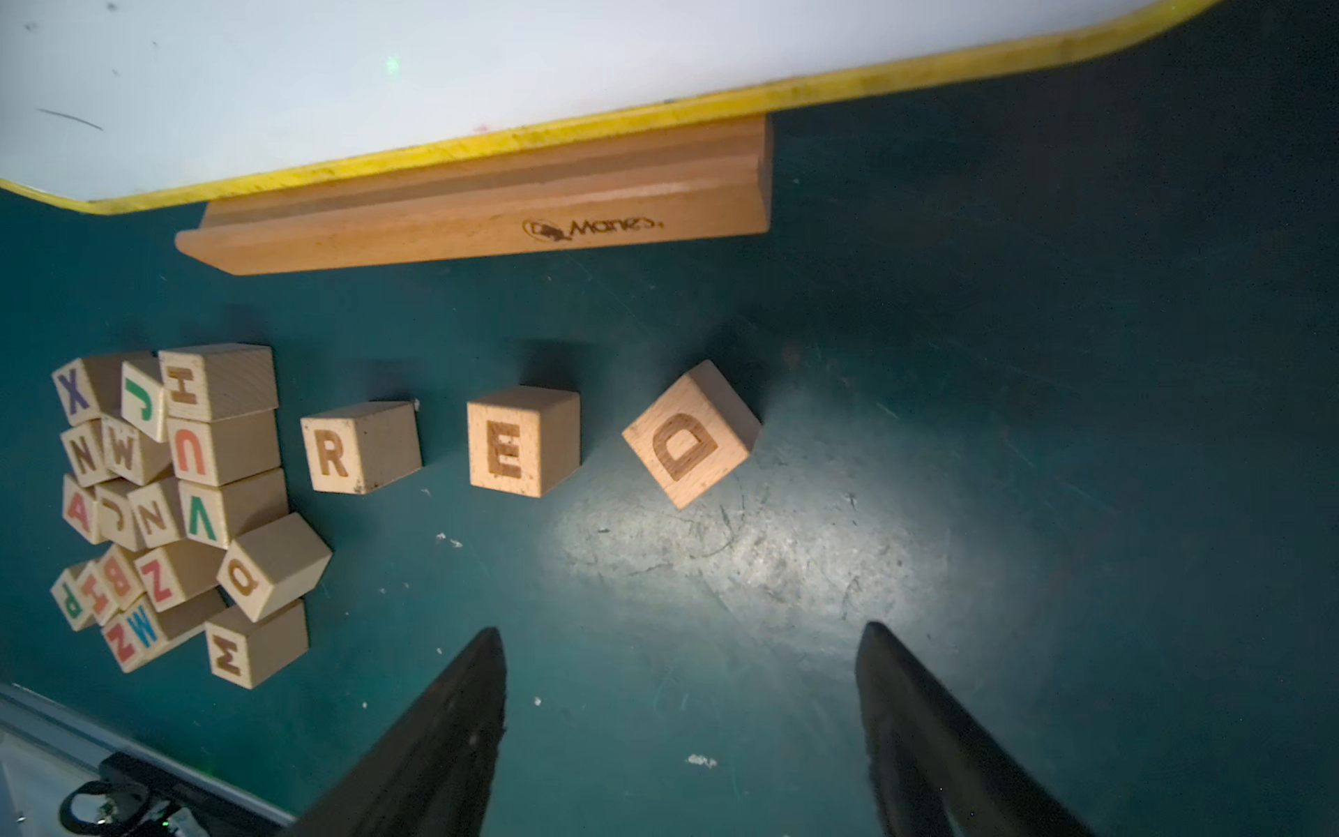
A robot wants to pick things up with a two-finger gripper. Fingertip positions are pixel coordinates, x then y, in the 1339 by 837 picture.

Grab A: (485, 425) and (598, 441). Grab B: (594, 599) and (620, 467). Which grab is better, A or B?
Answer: A

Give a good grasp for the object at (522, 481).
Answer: [[557, 507], [570, 363]]

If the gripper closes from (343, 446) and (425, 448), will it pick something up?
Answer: Yes

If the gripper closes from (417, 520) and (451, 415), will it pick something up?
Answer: No

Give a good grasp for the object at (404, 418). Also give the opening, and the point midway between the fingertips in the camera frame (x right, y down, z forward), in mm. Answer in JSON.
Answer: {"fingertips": [[375, 380], [378, 493]], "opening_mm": 50, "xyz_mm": [-132, 14, 214]}

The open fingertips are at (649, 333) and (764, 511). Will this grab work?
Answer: Yes

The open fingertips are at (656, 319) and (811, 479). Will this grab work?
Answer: Yes

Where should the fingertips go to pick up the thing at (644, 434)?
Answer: [[646, 511], [773, 335]]

